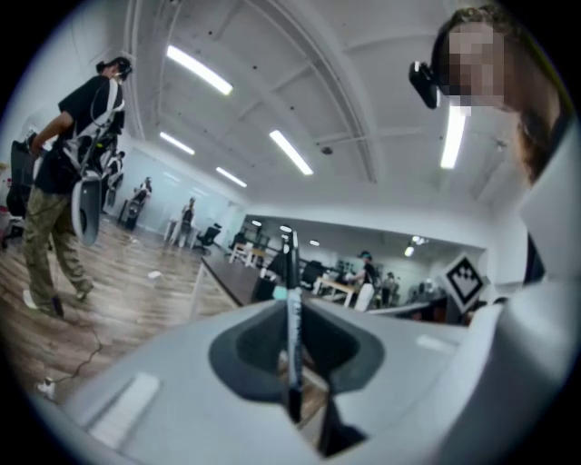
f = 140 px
Measured from the camera, point x=299, y=189 sits behind point x=381, y=228 by 6.2 feet.
The actual distance between point x=299, y=189 and point x=381, y=228 is close to 9.4 feet.
Compared with point x=183, y=272, point x=357, y=223 is farther from the lens by 2.9 feet.
From the camera's viewpoint, the farther of point x=195, y=243 and point x=206, y=296 is point x=195, y=243.
Going straight from point x=195, y=243 to point x=206, y=296 covers 11.6 feet.
The estimated distance from point x=183, y=272 to point x=357, y=223 is 12.3 feet.
Relative to the camera, point x=315, y=188 sits at a depth of 13.4 feet.
